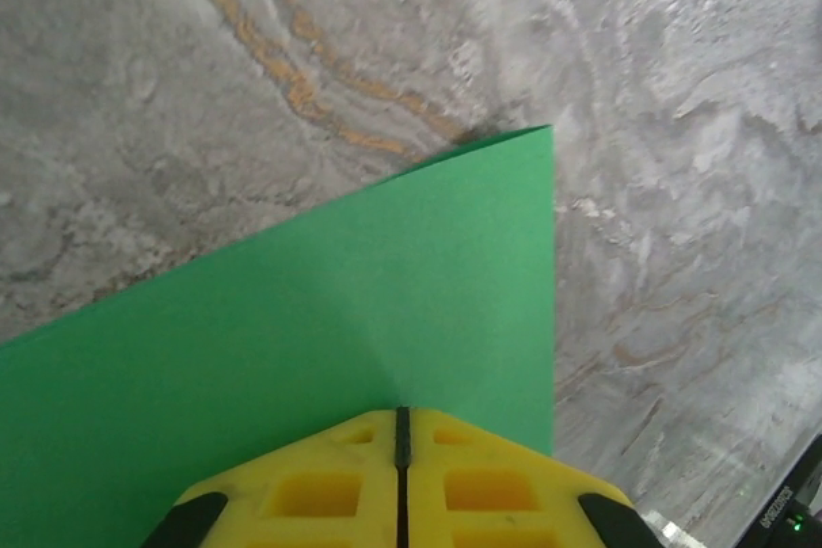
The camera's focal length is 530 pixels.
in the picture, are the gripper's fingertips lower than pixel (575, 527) No.
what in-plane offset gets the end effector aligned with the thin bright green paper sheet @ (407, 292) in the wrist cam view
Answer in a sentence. Go 0.1 centimetres right and 2.8 centimetres up.
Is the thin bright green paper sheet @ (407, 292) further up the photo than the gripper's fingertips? Yes.
